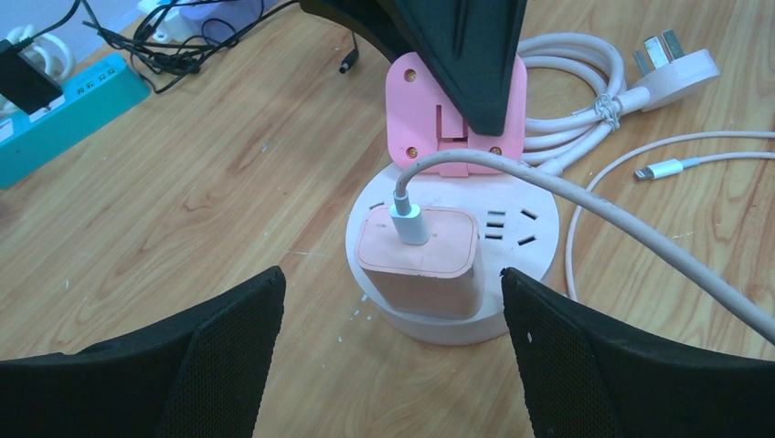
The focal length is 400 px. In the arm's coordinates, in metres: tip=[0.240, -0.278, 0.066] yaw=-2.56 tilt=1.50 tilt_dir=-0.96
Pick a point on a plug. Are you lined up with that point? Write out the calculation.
Plug: pixel (682, 73)
Where the gripper would land if lowered straight down: (392, 272)
Offset right in the image ~ 0.141 m
Offset up in the image ~ 0.105 m
Image right, in the arm's axes = (cos(yaw), sin(yaw)) = (cos(-2.56), sin(-2.56)) = (-0.836, -0.549)
Image up, in the arm's axes = (-sin(yaw), cos(yaw)) = (0.549, -0.836)
Move = offset right * image right + offset up * image up = 0.141 * (-0.836, -0.549) + 0.105 * (0.549, -0.836) = (-0.060, -0.165) m
Goal = tip + move = (0.240, -0.278) + (-0.060, -0.165) = (0.180, -0.443) m
Distance to move = sqrt((-0.060)**2 + (-0.165)**2) = 0.176 m
Lined up (within 0.02 m)? 0.176 >= 0.02, so no
